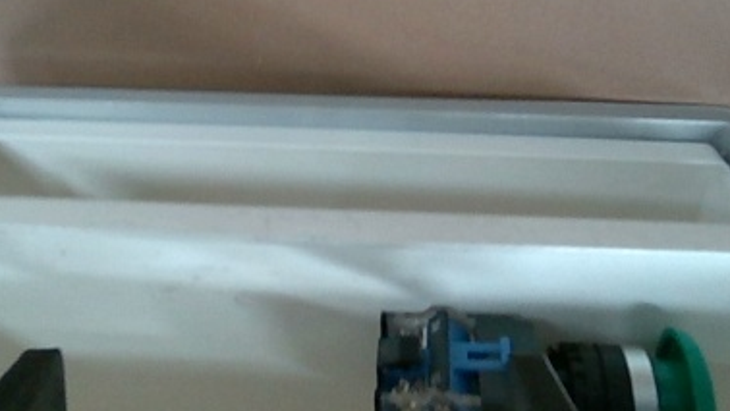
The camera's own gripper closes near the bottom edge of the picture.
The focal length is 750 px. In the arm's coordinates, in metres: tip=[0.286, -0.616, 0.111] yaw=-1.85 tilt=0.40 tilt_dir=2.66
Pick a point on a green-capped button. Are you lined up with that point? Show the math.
Green-capped button: pixel (618, 402)
Going straight down, the gripper lands at: (287, 393)
Offset right in the picture ≈ 0.075 m
Offset up in the picture ≈ -0.011 m
Picture right, in the arm's axes = (cos(yaw), sin(yaw)) = (cos(-1.85), sin(-1.85)) = (-0.276, -0.961)
Picture up, in the arm's axes = (-sin(yaw), cos(yaw)) = (0.961, -0.276)
Move = offset right × picture right + offset up × picture up = 0.075 × (-0.276, -0.961) + (-0.011) × (0.961, -0.276) = (-0.031, -0.069) m
Target = tip + move = (0.286, -0.616) + (-0.031, -0.069) = (0.255, -0.685) m
Length of the move = √((-0.031)² + (-0.069)²) = 0.076 m
Lined up (within 0.02 m)? 0.076 ≥ 0.02, so no
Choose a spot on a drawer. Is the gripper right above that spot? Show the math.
Drawer: pixel (290, 257)
Going straight down, the gripper lands at: (287, 393)
Offset right in the picture ≈ -0.002 m
Offset up in the picture ≈ 0.016 m
Picture right, in the arm's axes = (cos(yaw), sin(yaw)) = (cos(-1.85), sin(-1.85)) = (-0.276, -0.961)
Picture up, in the arm's axes = (-sin(yaw), cos(yaw)) = (0.961, -0.276)
Move = offset right × picture right + offset up × picture up = -0.002 × (-0.276, -0.961) + 0.016 × (0.961, -0.276) = (0.016, -0.002) m
Target = tip + move = (0.286, -0.616) + (0.016, -0.002) = (0.302, -0.618) m
Length of the move = √(0.016² + (-0.002)²) = 0.016 m
Lined up (within 0.02 m)? 0.016 < 0.02, so yes
